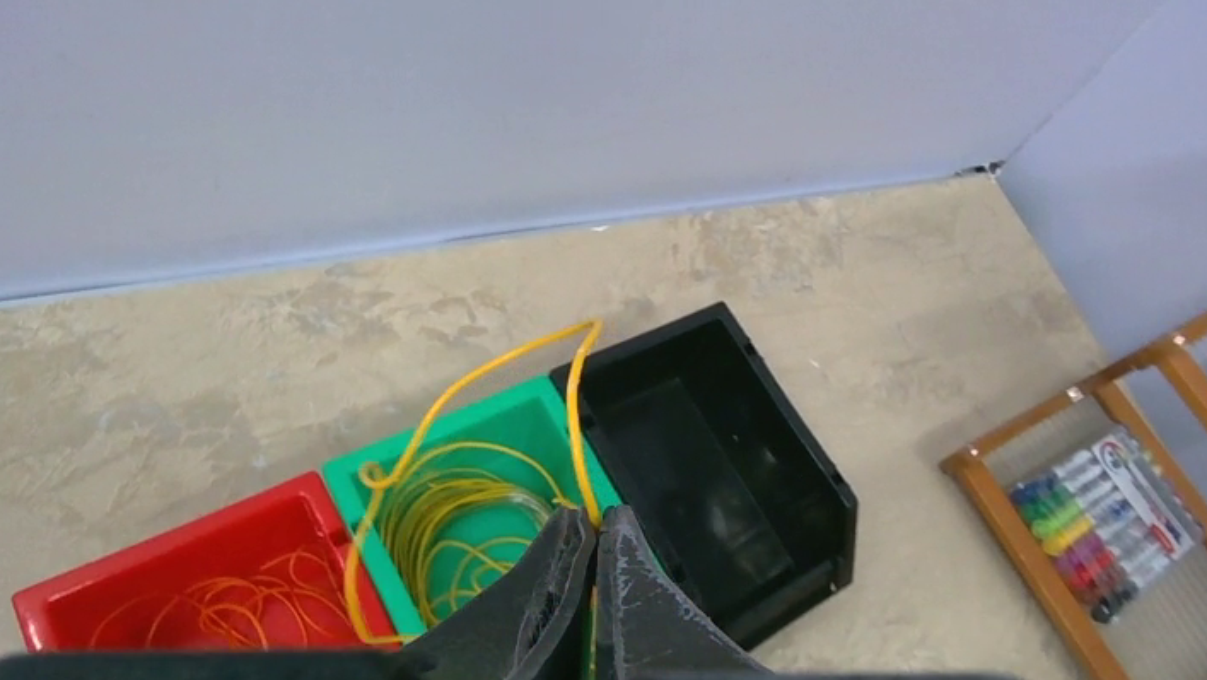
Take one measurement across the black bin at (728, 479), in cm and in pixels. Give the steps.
Physical span ≈ 18.4 cm
Edges: (630, 340), (810, 608)
Apparent span = √((810 - 630)² + (608 - 340)²) = 323 px
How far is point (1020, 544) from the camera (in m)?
0.492
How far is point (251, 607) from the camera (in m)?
0.363
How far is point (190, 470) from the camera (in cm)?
39.3
